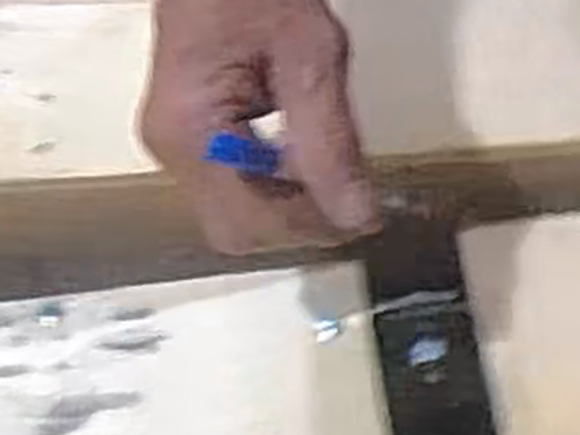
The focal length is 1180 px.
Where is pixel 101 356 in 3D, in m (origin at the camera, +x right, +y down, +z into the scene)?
(-0.077, 0.056, 0.484)

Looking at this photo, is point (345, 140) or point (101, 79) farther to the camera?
point (101, 79)

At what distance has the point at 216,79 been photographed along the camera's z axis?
1.304 feet

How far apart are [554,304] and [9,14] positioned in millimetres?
294

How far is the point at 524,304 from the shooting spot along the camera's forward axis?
47.9cm

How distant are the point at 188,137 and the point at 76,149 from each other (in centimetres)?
12.0

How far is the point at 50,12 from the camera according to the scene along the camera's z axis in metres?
0.571

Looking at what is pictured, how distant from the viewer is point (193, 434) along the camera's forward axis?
456 millimetres

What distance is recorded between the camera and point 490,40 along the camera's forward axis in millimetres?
555

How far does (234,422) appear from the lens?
1.500 feet

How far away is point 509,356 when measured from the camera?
462 millimetres

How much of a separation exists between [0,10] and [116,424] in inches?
8.86

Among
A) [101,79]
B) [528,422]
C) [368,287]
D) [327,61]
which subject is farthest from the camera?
[101,79]

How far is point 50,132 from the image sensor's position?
51.9 cm

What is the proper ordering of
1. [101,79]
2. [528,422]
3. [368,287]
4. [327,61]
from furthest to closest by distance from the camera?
[101,79]
[368,287]
[528,422]
[327,61]

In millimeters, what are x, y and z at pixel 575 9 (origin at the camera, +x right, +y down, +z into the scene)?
(140, -102, 571)

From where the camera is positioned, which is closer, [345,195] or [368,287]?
[345,195]

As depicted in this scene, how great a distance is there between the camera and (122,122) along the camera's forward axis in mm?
526

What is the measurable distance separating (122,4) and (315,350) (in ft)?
0.695

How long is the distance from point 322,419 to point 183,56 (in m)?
0.153

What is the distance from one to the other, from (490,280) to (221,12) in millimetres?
173

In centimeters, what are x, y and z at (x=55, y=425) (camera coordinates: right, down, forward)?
(-9.2, 8.1, 46.6)

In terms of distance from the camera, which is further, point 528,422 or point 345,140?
point 528,422
